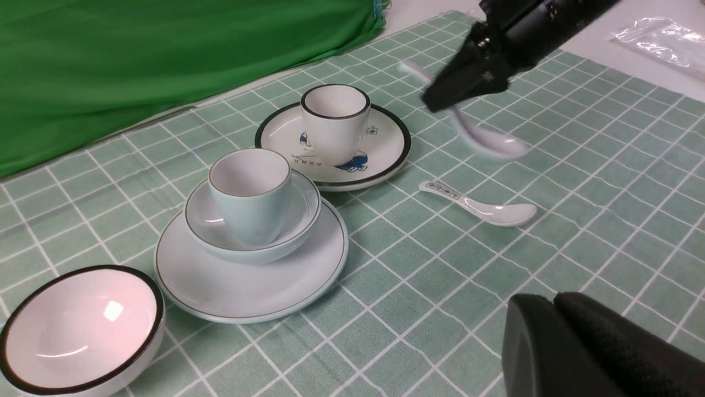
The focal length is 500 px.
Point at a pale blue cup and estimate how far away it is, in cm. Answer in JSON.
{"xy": [250, 172], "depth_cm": 46.7}
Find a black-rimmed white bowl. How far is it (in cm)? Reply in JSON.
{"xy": [81, 335], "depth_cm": 39.0}
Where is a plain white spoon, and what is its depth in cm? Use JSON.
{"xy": [510, 215], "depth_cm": 51.7}
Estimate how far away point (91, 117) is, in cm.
61.8
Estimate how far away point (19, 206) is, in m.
0.534
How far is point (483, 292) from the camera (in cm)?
46.1
